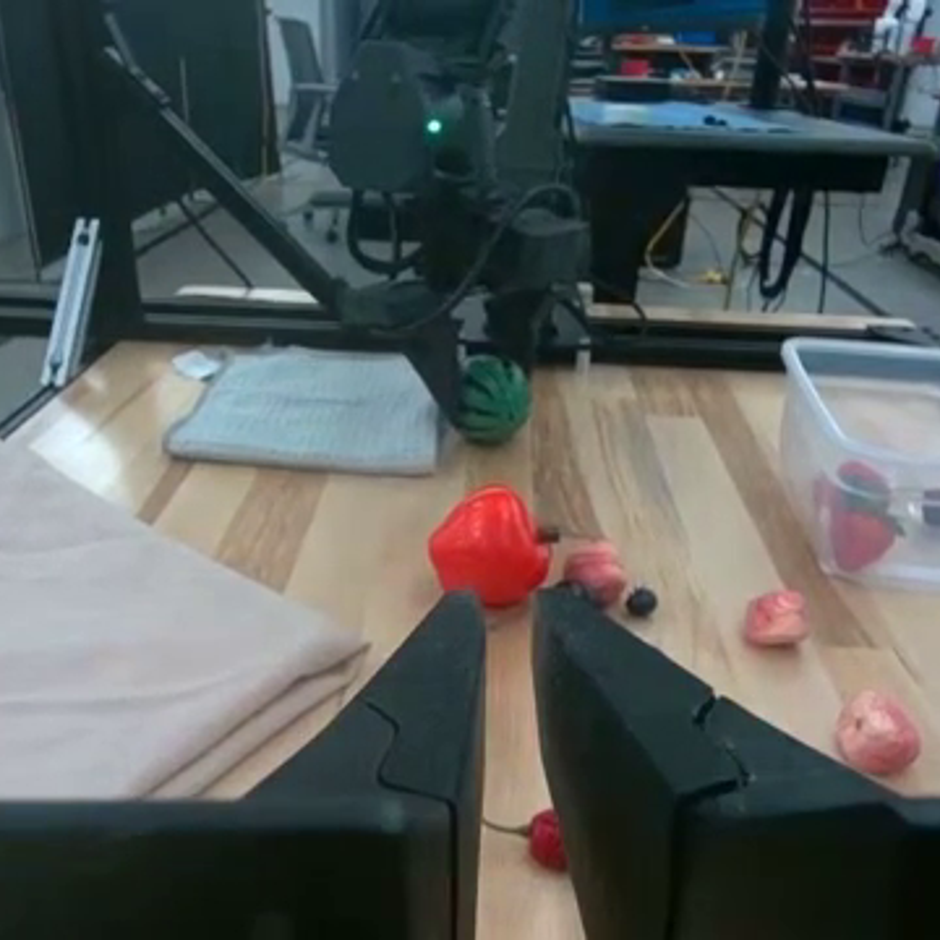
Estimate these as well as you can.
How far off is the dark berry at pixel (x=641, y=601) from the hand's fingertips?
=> My estimate: 324 mm.
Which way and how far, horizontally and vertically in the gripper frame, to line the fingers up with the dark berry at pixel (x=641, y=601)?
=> Go 94 mm to the right and 149 mm down.
